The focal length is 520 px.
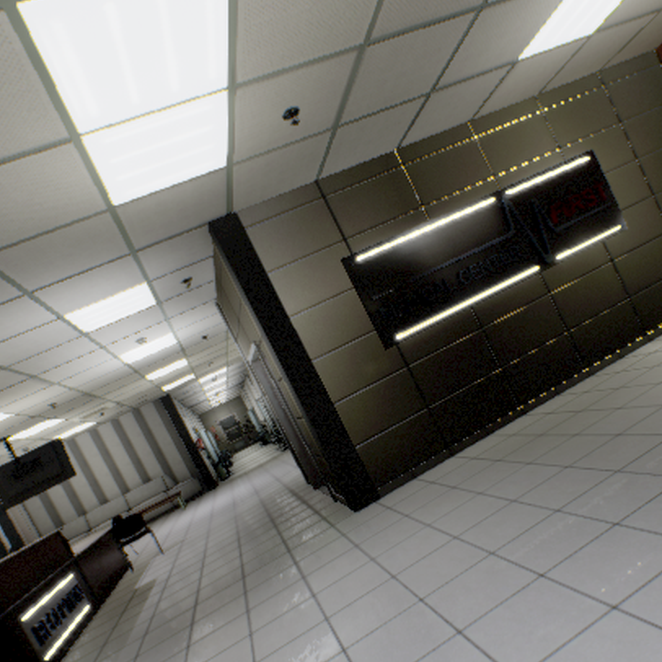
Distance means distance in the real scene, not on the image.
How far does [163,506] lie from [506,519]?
1391 centimetres

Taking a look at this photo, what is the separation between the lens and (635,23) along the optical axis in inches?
233

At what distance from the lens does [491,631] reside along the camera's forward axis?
6.98 feet

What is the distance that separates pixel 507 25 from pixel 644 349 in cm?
379

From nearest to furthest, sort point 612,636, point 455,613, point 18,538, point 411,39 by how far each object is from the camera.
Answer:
point 612,636
point 455,613
point 411,39
point 18,538

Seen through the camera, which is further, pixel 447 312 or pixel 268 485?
pixel 268 485

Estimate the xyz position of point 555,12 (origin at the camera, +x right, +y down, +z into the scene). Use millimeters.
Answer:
(1948, -2694, 4811)

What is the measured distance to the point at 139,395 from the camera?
1398 centimetres

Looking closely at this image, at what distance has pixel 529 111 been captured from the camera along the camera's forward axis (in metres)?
6.55

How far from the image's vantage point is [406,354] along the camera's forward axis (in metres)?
5.65

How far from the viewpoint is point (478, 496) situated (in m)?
3.90

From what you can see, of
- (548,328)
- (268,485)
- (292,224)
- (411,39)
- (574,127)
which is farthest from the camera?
(268,485)

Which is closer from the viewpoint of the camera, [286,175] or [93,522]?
[286,175]

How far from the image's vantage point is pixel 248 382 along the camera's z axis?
24.6m

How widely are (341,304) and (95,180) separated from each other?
2.56 meters

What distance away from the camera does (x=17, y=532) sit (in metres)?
14.4

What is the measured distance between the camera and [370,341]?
5.60m

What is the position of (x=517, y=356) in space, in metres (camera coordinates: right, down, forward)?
(2.16, 0.32, 5.91)

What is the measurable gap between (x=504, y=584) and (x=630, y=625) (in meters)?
0.76

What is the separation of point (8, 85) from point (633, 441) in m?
4.19

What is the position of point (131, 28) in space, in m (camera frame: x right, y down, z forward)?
(-0.96, -1.44, 2.84)

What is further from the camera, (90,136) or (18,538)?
(18,538)

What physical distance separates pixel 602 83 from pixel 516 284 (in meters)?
2.97
